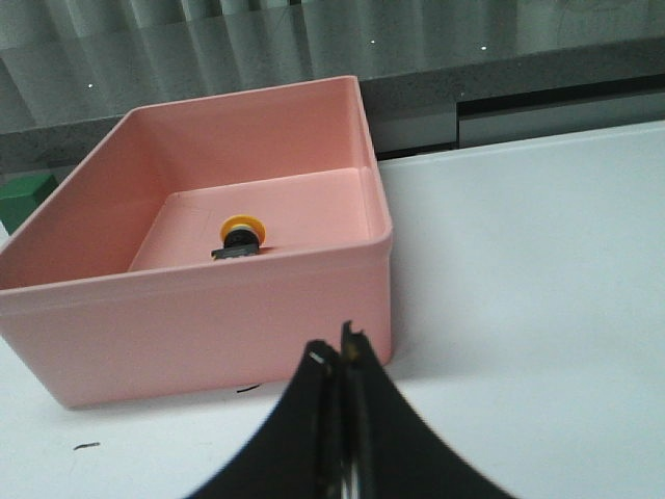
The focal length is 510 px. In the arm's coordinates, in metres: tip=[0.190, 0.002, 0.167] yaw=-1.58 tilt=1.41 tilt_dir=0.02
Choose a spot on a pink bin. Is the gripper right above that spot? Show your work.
Pink bin: at (121, 309)
Going straight down, the gripper lands: below the picture
Gap right in the picture ~ -0.132 m
Gap up in the picture ~ 0.141 m
Picture right, in the arm's axes = (cos(yaw), sin(yaw)) = (cos(-1.58), sin(-1.58)) = (-0.009, -1.000)
Picture up, in the arm's axes = (-sin(yaw), cos(yaw)) = (1.000, -0.009)
Move = gap right * picture right + gap up * picture up = -0.132 * (-0.009, -1.000) + 0.141 * (1.000, -0.009) = (0.142, 0.131) m
Goal = tip + move = (0.190, 0.002) + (0.142, 0.131) = (0.332, 0.133) m
Distance to move = sqrt(0.142**2 + 0.131**2) = 0.193 m
Lined up (within 0.02 m)? 0.193 >= 0.02, so no
